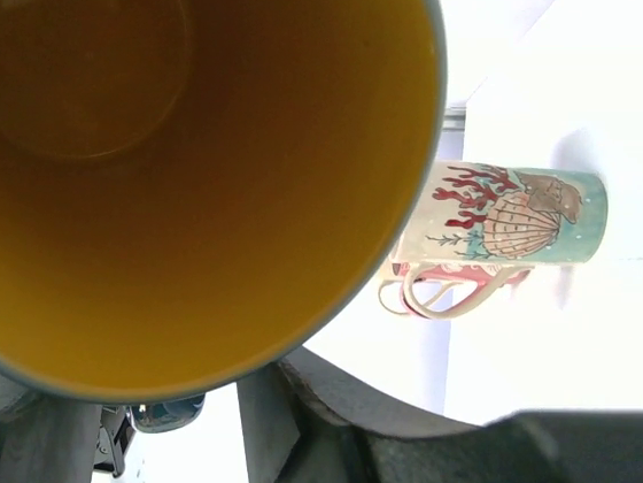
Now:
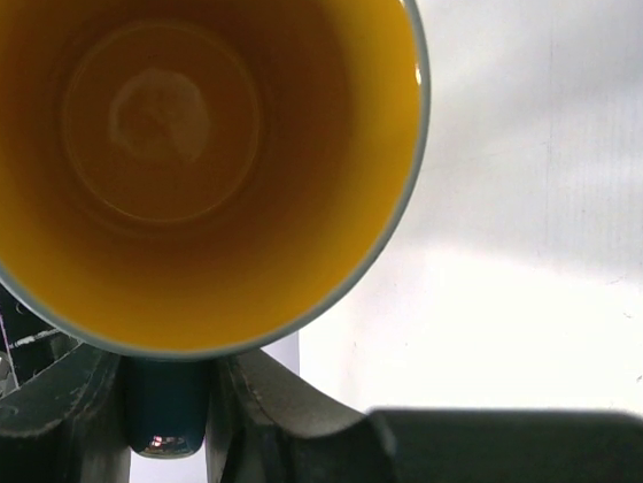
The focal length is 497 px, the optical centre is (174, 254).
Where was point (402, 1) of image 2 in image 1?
moved
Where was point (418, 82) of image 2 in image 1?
moved
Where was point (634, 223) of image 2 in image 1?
out of view
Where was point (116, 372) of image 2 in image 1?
on the gripper
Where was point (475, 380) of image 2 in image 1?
out of view
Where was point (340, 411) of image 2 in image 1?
on the gripper
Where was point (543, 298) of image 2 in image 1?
out of view
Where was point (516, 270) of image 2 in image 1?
out of view
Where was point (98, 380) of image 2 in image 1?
on the gripper
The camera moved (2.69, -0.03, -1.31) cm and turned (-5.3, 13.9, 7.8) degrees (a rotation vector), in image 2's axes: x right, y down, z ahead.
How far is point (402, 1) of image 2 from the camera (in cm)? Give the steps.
Same point in image 1: it moved, so can't triangulate
Depth: about 8.2 cm
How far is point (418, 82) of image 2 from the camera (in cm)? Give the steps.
Same point in image 1: it moved, so can't triangulate
Depth: about 8.5 cm
